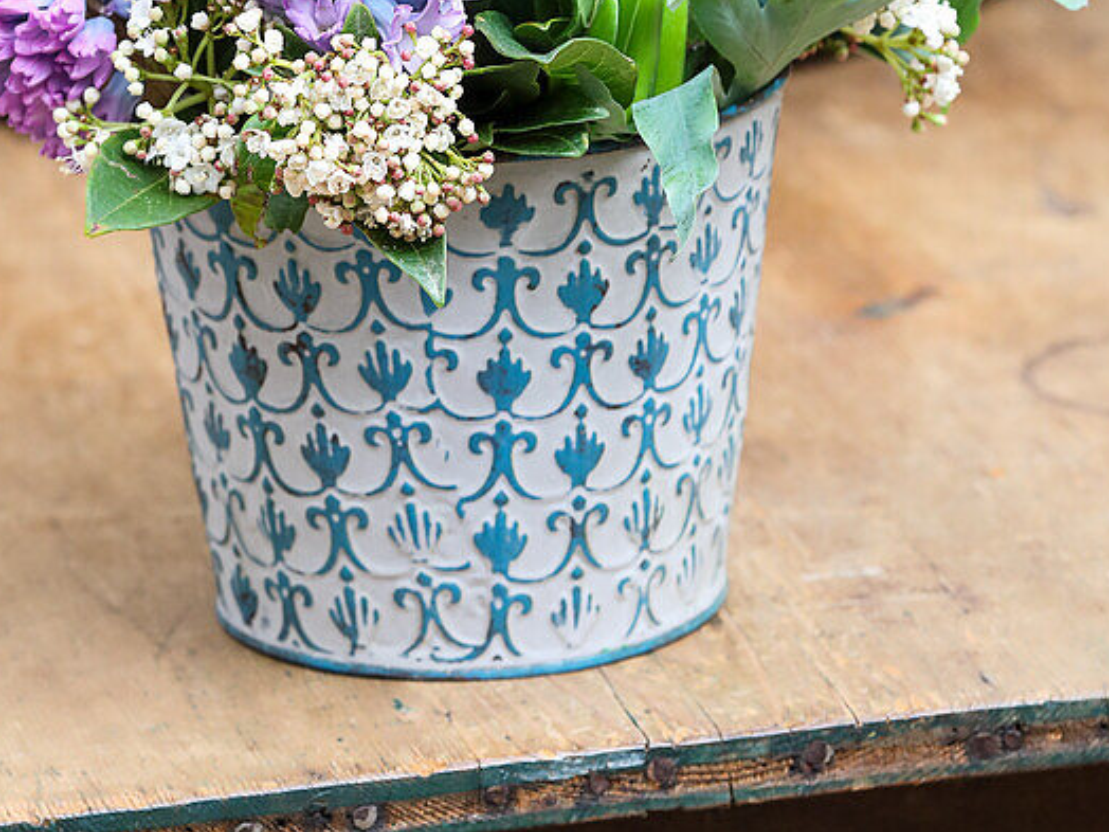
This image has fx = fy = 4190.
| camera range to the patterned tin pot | 89.8 cm |
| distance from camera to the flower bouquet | 83.5 cm |
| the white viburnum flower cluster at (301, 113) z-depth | 82.5 cm |
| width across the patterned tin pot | 12.8 cm |
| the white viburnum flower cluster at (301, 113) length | 7.8 cm |
